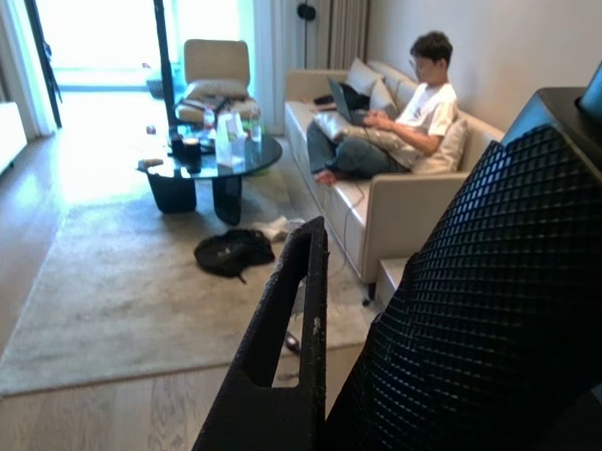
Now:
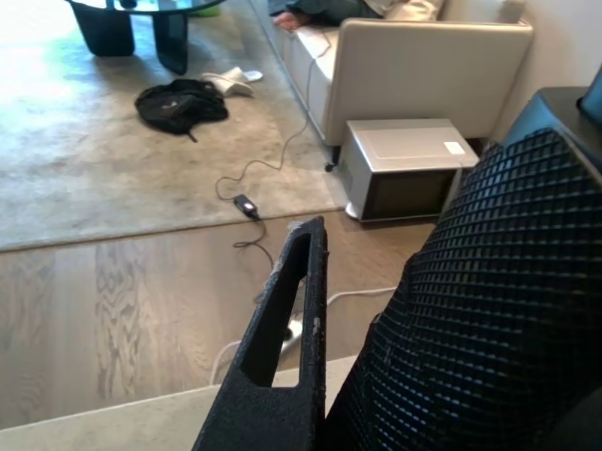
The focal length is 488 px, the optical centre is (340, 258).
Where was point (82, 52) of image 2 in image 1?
[152, 211]
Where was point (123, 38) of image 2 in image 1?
[187, 197]
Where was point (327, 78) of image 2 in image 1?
[361, 223]
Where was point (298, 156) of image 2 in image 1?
[337, 293]
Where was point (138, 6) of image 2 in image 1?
[201, 172]
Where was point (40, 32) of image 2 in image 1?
[119, 195]
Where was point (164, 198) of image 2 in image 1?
[215, 335]
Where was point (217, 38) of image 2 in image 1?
[266, 193]
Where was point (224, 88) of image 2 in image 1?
[271, 236]
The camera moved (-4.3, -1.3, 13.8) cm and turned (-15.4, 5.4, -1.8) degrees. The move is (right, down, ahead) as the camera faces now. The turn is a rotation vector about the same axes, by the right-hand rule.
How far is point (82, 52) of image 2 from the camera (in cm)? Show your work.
Match in image 1: (152, 211)
Lens distortion: small
Corrected for the turn = (152, 211) rotated by (15.4, -5.4, 1.8) degrees = (85, 59)
Shift in y = 59 - 52 = 7 px, too small to triangulate
Depth ≈ 245.9 cm
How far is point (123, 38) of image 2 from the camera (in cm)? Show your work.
Match in image 1: (187, 197)
Lens distortion: small
Corrected for the turn = (187, 197) rotated by (15.4, -5.4, 1.8) degrees = (125, 44)
Shift in y = 44 - 38 = 6 px, too small to triangulate
Depth ≈ 242.7 cm
